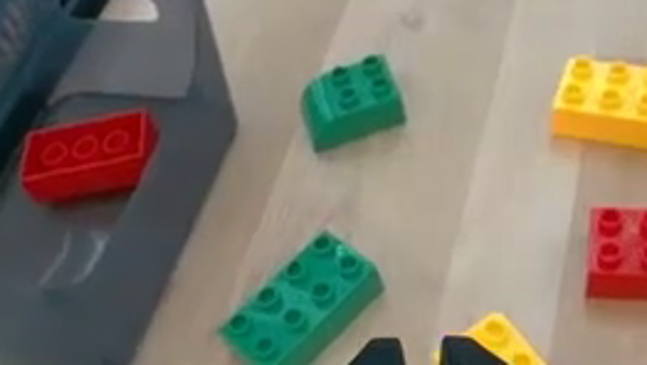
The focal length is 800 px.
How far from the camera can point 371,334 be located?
0.328m

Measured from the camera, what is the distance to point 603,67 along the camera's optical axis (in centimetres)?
36.5

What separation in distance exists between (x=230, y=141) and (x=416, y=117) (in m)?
0.095

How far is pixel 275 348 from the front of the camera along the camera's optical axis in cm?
30.8

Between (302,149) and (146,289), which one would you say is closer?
(146,289)

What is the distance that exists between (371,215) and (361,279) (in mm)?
48

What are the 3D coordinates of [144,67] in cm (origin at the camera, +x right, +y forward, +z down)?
(-9.5, 43.5, -6.0)

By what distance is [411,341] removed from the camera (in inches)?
12.66

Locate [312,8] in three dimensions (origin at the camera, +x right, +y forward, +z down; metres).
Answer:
(-0.006, 0.466, -0.098)

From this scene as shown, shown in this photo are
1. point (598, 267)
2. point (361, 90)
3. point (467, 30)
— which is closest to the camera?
point (598, 267)

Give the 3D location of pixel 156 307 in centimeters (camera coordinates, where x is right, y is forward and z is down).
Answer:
(-7.5, 36.0, 5.7)

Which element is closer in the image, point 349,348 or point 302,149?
point 349,348

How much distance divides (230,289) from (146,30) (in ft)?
0.462

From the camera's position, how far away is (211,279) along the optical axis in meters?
0.364

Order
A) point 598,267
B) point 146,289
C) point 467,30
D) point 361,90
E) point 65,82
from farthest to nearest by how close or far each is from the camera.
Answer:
point 65,82
point 467,30
point 361,90
point 146,289
point 598,267

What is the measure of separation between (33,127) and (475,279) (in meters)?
0.262

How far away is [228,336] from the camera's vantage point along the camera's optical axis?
31.9 cm

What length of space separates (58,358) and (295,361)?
9.1 cm

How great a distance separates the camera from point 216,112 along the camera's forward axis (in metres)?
0.395

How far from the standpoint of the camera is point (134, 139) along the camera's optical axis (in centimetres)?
40.0

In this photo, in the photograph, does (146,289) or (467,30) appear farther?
(467,30)

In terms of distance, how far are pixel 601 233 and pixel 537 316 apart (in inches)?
1.65

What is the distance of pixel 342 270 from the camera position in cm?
32.5
